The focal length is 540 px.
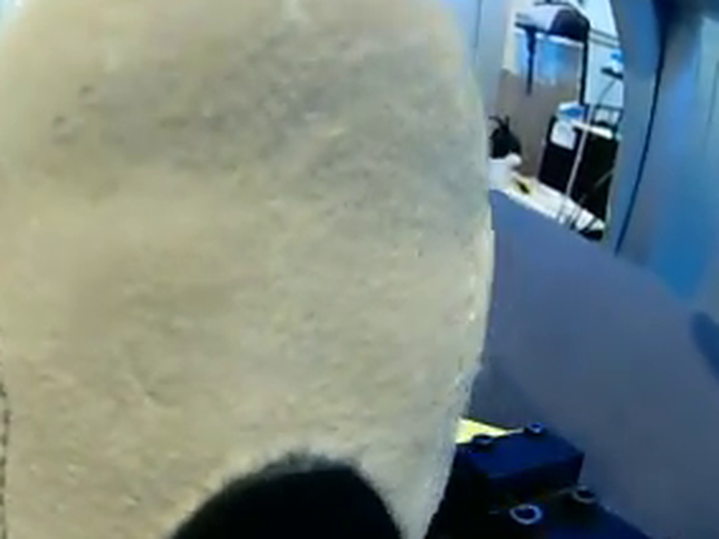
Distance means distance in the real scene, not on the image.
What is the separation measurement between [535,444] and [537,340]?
0.14 metres

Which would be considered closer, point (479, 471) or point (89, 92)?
point (89, 92)

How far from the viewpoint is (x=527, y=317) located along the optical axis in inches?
9.50

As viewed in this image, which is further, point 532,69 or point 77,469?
point 532,69

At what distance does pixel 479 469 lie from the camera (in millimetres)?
79

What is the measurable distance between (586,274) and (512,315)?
0.08 metres

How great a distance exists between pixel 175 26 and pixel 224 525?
1.59 inches

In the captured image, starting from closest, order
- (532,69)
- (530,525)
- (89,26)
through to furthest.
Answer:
(89,26)
(530,525)
(532,69)

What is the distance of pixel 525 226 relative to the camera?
13.67 inches

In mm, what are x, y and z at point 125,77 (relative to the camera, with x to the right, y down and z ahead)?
(-15, -13, 31)

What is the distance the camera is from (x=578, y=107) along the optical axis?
7.954 ft

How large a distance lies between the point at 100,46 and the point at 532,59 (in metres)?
3.08

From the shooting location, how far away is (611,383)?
0.20 m

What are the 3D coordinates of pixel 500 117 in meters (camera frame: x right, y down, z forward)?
(0.791, -0.767, 2.744)

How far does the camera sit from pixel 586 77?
2.44m

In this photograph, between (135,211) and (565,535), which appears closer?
(135,211)

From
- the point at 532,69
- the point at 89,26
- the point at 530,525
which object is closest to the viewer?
the point at 89,26

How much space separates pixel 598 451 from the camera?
0.548 ft

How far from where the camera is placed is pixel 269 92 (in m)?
0.04

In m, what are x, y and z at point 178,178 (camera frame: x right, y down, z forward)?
(-0.012, -0.006, 0.034)

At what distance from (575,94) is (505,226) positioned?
2589 mm

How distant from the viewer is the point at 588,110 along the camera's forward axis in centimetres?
239.9
